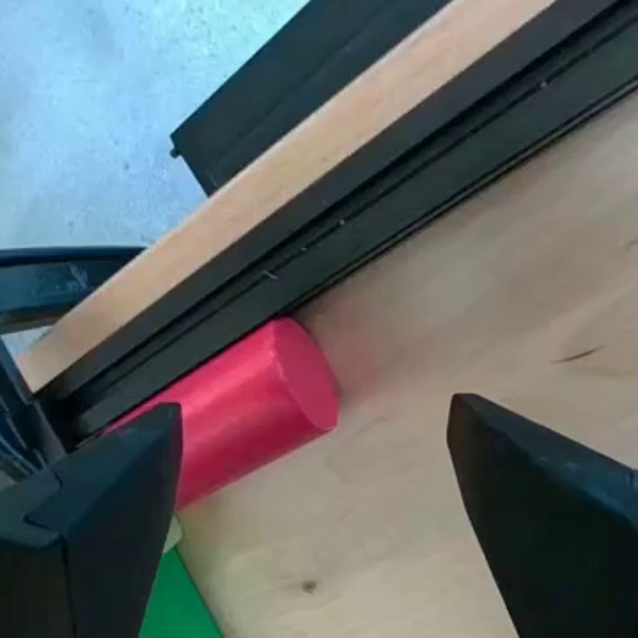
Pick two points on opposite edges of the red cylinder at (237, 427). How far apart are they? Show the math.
Actual size ≈ 2.8 cm
Endpoints: (199, 368), (261, 465)
Size in the image = √((261 - 199)² + (465 - 368)²) = 115 px
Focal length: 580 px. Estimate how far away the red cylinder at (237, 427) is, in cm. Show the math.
Depth = focal length × actual size / size in the image = 580 × 2.8 / 115 = 14.1 cm
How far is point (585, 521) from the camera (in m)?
0.067
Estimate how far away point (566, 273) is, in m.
0.125
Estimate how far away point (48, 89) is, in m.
1.117
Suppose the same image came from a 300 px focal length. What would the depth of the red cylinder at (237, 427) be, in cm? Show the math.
Depth = focal length × actual size / size in the image = 300 × 2.8 / 115 = 7.3 cm
